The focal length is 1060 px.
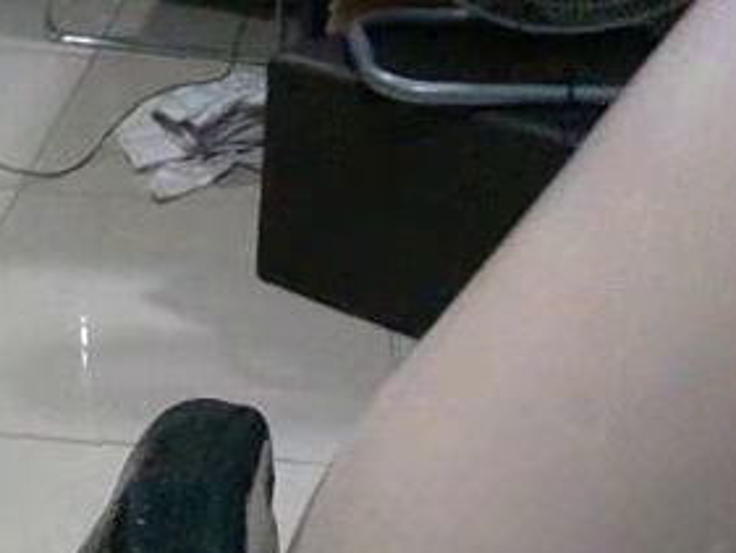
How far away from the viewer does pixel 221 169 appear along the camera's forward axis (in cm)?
141.7

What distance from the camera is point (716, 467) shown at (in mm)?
75

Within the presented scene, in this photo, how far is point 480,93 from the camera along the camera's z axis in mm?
1000

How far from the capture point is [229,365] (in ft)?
3.555

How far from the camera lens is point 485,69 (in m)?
1.030

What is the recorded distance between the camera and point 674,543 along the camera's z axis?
77mm

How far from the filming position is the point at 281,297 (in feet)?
3.912

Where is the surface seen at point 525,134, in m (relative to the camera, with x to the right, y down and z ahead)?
(0.141, -0.127, 0.992)

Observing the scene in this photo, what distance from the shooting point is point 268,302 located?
1.185 metres

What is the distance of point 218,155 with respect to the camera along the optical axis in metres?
1.434
